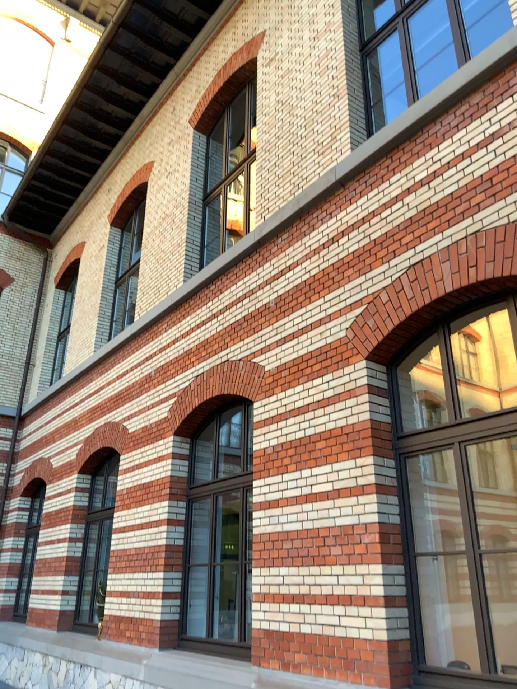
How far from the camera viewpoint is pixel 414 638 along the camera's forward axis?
396 centimetres

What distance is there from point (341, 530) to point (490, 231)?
2.47 meters

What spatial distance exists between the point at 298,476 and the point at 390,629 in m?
1.36

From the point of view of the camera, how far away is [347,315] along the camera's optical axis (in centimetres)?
494

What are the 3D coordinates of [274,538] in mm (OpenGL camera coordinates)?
(151, -1755, -4984)

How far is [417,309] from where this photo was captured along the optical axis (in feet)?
14.4

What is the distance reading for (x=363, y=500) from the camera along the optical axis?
4.36 m

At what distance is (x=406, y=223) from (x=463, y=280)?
805mm

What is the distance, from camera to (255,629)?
193 inches

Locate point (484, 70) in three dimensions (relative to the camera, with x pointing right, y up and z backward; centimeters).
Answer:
(173, 203, -434)

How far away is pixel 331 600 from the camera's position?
4328 mm

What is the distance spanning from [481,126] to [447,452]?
8.04 ft

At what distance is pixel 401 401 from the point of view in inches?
182

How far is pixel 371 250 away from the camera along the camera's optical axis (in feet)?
16.1

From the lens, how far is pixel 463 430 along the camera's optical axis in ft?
13.4

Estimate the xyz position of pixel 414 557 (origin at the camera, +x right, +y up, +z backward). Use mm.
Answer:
(1134, -1586, -4117)
